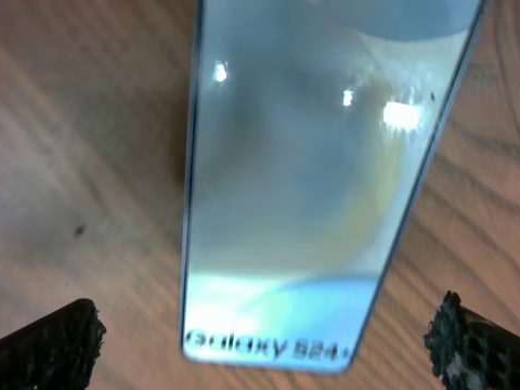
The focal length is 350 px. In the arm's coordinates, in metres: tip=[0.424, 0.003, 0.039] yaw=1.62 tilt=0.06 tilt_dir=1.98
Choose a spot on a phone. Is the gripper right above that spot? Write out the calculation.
Phone: pixel (327, 75)
Going straight down, the gripper lands at: (263, 249)
Gap right in the picture: about 0.018 m
Gap up in the picture: about 0.060 m
Picture right, in the arm's axes = (cos(yaw), sin(yaw)) = (cos(1.62), sin(1.62)) = (-0.049, 0.999)
Picture up, in the arm's axes = (-sin(yaw), cos(yaw)) = (-0.999, -0.049)
Move = gap right * picture right + gap up * picture up = 0.018 * (-0.049, 0.999) + 0.060 * (-0.999, -0.049) = (-0.061, 0.015) m
Target = tip + move = (0.424, 0.003) + (-0.061, 0.015) = (0.363, 0.018) m
Length of the move = sqrt((-0.061)^2 + 0.015^2) = 0.063 m
Lined up (within 0.02 m)? 0.063 >= 0.02, so no
